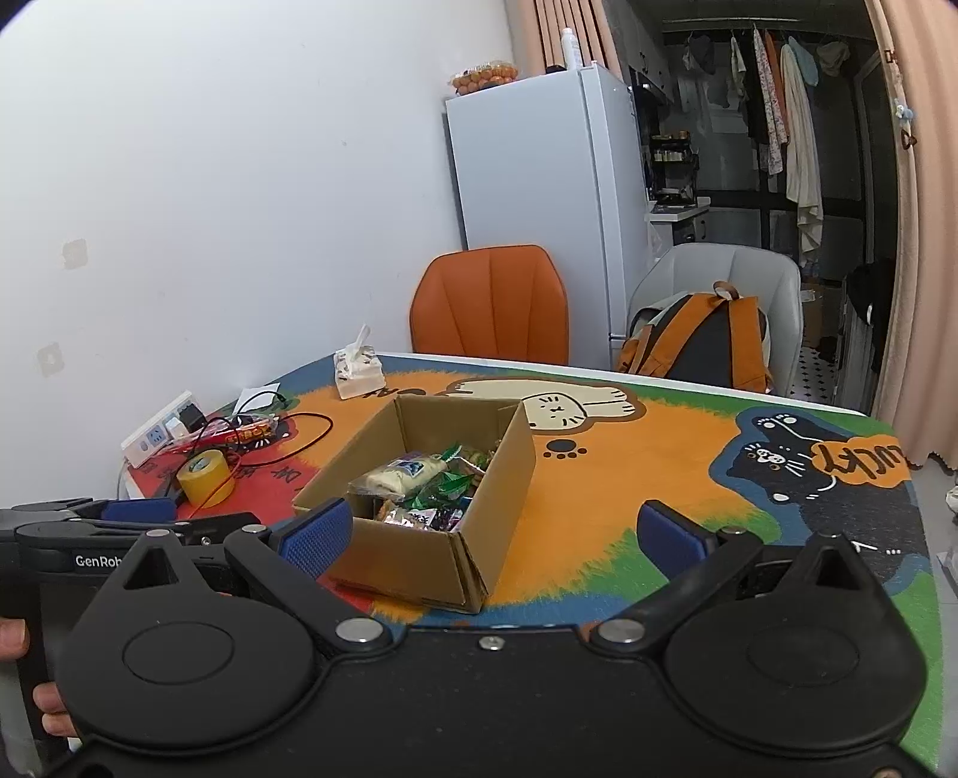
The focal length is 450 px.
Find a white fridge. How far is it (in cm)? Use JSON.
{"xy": [546, 152], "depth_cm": 118.5}
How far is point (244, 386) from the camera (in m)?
0.93
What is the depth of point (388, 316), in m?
1.27
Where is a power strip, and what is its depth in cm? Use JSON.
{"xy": [151, 435], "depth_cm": 67.5}
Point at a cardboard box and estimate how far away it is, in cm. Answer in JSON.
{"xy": [450, 571], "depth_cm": 30.8}
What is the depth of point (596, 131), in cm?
108.6
